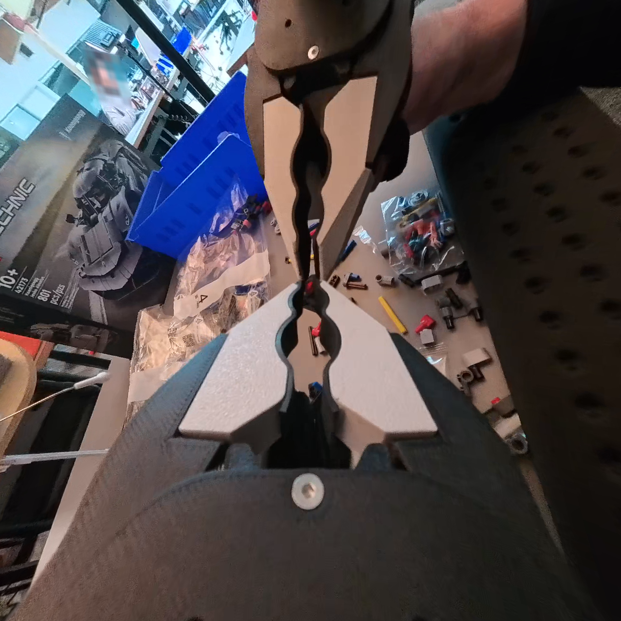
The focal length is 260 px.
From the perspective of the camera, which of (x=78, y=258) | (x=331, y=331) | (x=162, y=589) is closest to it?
(x=162, y=589)

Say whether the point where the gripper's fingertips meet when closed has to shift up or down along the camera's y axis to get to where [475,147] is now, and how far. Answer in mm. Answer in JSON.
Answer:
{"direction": "up", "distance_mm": 115}

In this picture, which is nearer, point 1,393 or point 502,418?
point 502,418

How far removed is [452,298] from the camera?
0.620ft

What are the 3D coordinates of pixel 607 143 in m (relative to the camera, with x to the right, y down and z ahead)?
(0.180, -0.101, 0.158)

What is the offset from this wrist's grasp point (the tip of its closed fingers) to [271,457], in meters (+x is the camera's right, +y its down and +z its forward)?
(-0.033, 0.138, 0.066)

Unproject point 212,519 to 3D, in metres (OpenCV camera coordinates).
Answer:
(-0.017, 0.037, 0.046)

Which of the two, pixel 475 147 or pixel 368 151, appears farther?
pixel 475 147

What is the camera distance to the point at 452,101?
19.5 cm

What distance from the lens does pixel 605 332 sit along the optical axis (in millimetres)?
126

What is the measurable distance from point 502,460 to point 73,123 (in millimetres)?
711

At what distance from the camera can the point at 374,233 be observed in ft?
0.86

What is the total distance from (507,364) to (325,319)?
11.9cm

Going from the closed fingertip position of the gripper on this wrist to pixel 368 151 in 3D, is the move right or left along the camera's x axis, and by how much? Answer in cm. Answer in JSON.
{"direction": "right", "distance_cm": 2.8}

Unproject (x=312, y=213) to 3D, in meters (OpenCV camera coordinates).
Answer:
(0.002, -0.066, 0.179)

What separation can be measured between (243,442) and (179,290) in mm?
404

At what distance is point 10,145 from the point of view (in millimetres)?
4040

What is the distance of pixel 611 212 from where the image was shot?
0.14 meters

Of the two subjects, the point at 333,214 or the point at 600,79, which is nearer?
the point at 333,214

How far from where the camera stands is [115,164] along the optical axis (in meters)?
0.50

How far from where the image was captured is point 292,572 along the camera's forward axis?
40 mm

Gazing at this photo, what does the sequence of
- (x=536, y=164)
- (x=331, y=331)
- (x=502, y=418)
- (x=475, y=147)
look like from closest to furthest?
(x=331, y=331) < (x=502, y=418) < (x=536, y=164) < (x=475, y=147)

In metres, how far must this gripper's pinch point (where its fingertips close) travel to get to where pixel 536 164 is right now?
0.17

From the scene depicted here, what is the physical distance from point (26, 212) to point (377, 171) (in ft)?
1.69

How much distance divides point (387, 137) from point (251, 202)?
31.5 cm

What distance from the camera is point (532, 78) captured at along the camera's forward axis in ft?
0.62

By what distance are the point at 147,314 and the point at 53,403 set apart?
3.131 ft
